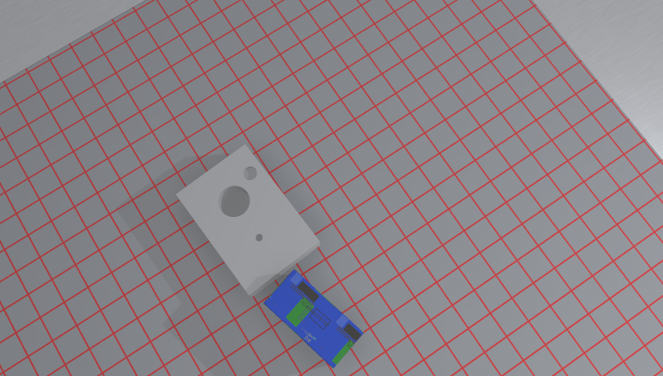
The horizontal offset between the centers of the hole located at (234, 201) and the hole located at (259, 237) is 2.3 in.
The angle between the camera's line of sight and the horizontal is 78 degrees.
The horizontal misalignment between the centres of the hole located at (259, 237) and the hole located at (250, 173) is 3.4 in.
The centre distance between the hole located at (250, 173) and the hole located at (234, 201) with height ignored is 1.7 in.
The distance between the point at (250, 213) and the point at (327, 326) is 6.9 in.
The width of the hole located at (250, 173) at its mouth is 0.7 in.
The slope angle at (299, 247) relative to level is 0 degrees.
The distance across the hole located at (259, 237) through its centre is 0.4 in.
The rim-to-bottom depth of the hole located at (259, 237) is 0.3 in.
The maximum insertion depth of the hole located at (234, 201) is 1.4 in.
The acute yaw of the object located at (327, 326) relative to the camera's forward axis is 46 degrees.
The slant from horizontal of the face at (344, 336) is 0 degrees.
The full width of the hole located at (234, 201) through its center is 1.6 in.
